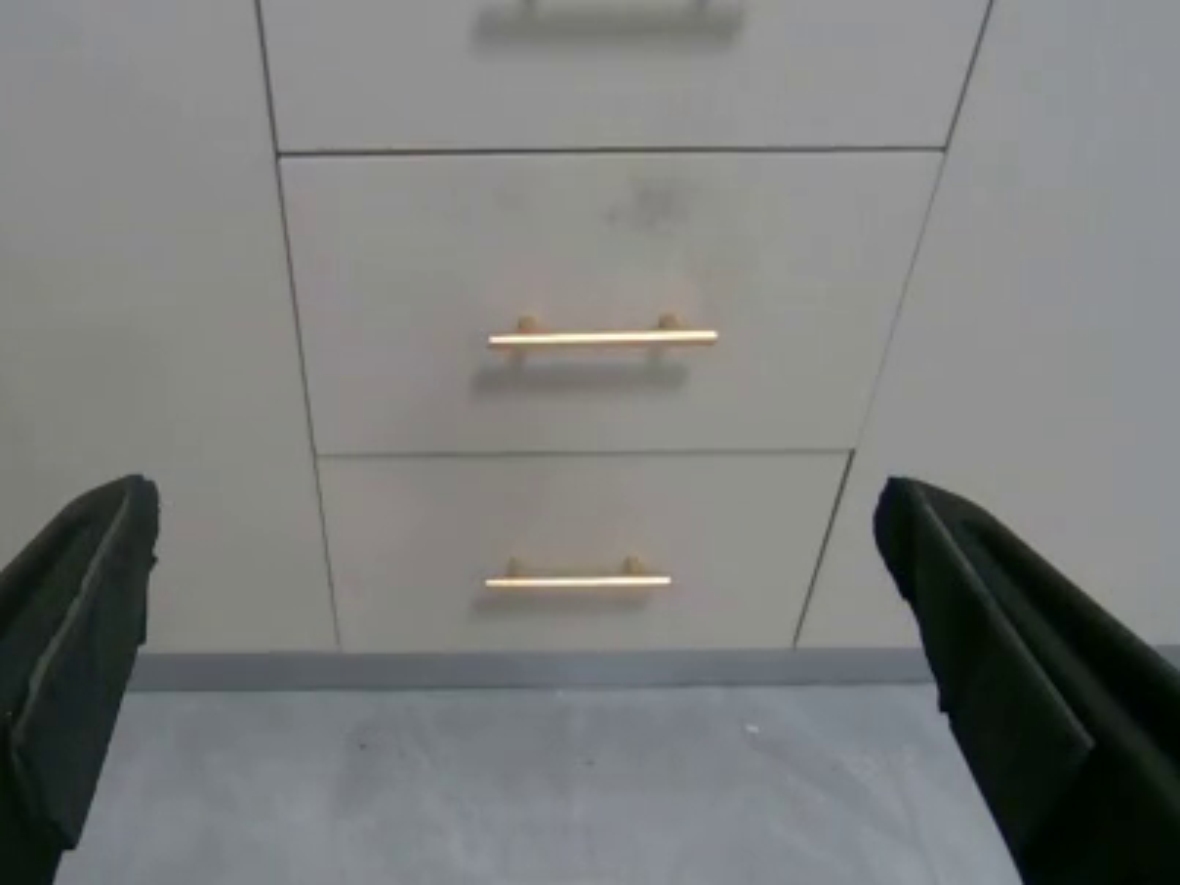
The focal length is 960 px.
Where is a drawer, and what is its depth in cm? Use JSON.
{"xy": [712, 517], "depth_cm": 78.8}
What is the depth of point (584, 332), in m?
0.670
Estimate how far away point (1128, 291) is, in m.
0.653
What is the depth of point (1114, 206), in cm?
61.3
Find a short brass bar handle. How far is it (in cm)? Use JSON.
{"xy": [674, 335], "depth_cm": 66.2}
